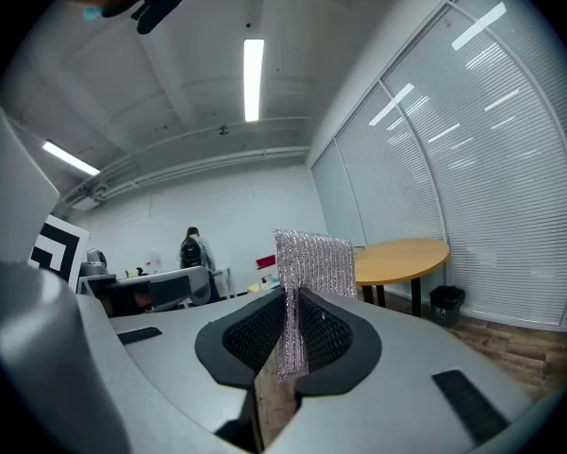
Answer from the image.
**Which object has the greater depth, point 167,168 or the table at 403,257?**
point 167,168

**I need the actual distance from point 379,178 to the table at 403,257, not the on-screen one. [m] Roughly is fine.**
1.03

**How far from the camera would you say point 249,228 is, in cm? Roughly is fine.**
296

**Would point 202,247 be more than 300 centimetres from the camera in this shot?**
no

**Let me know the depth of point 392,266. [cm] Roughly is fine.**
71

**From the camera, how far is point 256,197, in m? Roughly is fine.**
3.06

